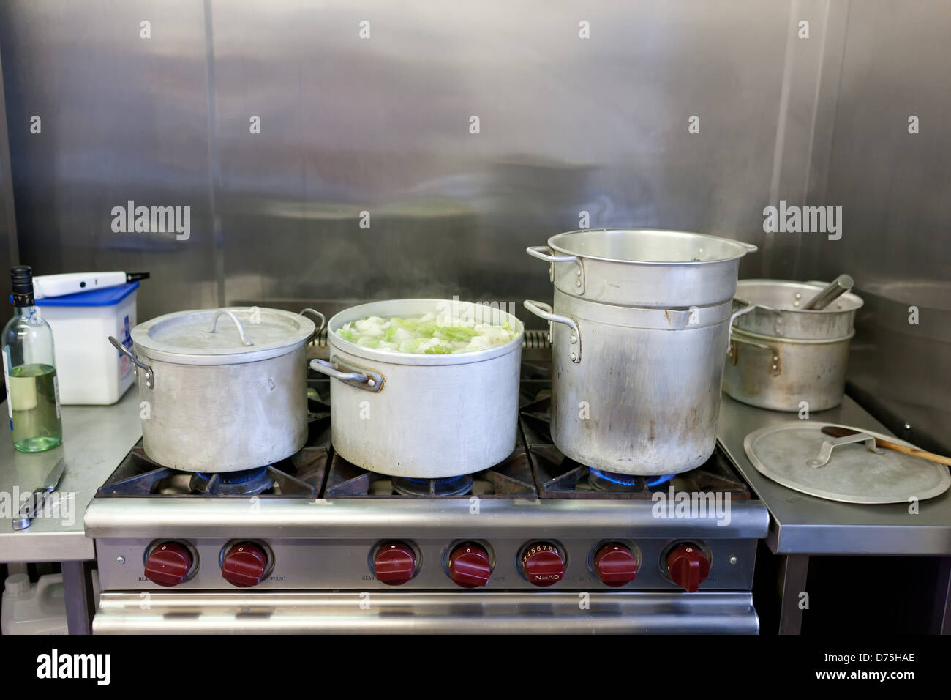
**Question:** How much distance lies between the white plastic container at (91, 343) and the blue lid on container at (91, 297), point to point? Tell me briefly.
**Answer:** The distance is about 0.08 meters.

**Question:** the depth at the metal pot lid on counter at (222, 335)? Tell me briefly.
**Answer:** 1.93 meters.

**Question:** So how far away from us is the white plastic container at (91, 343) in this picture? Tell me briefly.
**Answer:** Somewhere near 2.13 meters.

